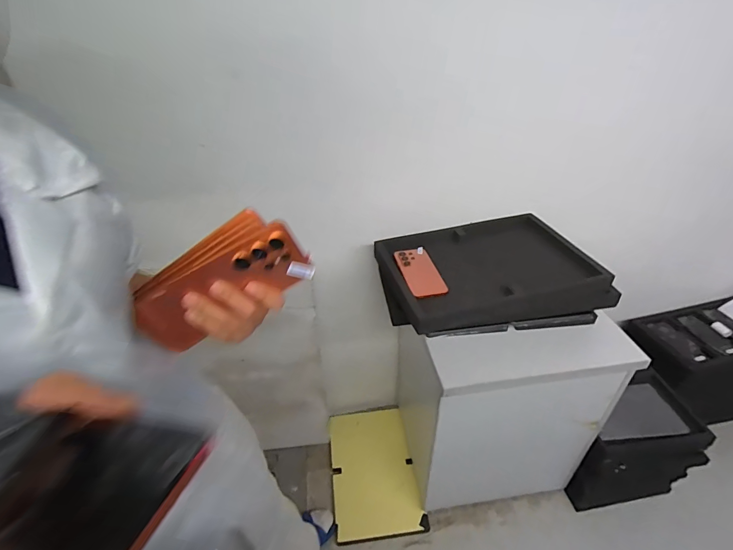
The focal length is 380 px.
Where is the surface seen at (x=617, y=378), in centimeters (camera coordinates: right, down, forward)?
(54.4, 22.4, 83.3)

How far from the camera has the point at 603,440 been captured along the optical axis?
995 mm

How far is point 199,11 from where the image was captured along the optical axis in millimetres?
501

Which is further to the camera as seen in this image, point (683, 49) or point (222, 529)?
point (683, 49)

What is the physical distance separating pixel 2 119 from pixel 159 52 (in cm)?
23.7

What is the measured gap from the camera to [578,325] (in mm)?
894

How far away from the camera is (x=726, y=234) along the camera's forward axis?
148.1cm

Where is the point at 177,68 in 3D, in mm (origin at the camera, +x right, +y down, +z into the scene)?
(-243, -265, 495)

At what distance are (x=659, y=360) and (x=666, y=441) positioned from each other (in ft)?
1.033

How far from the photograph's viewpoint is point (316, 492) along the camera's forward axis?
120.6cm

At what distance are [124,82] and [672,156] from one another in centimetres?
193.0

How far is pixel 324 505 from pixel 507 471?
558 millimetres

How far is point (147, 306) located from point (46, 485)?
171 mm

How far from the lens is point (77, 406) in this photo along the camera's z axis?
221 mm

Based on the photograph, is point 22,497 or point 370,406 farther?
point 370,406

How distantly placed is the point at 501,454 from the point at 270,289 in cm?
93.7

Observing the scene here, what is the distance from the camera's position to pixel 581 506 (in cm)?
113.3

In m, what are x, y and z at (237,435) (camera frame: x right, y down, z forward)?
(-0.198, 0.247, 0.590)

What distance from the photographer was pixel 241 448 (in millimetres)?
594

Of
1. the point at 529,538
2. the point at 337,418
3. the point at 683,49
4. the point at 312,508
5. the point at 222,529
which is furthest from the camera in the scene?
the point at 683,49

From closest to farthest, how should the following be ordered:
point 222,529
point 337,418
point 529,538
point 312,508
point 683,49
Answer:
point 222,529
point 529,538
point 312,508
point 337,418
point 683,49

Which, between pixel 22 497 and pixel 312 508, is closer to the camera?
pixel 22 497

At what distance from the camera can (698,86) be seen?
160.3 centimetres
